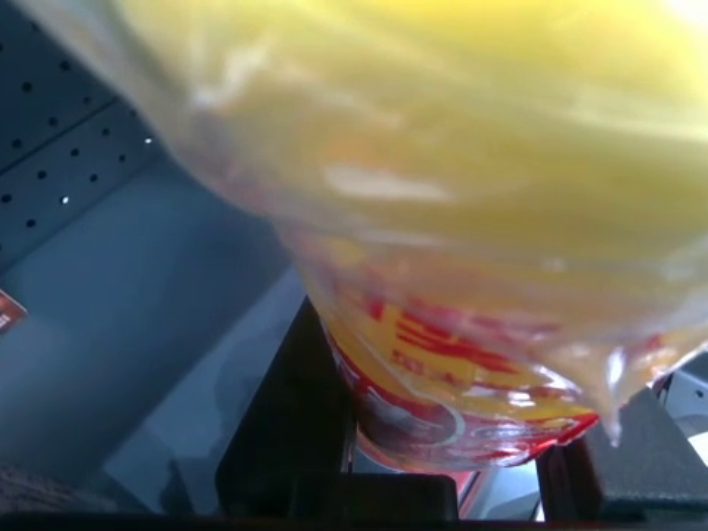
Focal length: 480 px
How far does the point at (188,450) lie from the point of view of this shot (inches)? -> 10.0 in.
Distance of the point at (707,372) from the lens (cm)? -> 36.4 cm.
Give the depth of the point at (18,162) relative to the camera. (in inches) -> 11.6 in.
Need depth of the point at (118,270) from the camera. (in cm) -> 31.5 cm.
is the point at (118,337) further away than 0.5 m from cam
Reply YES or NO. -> NO.
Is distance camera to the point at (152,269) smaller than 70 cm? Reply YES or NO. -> YES.
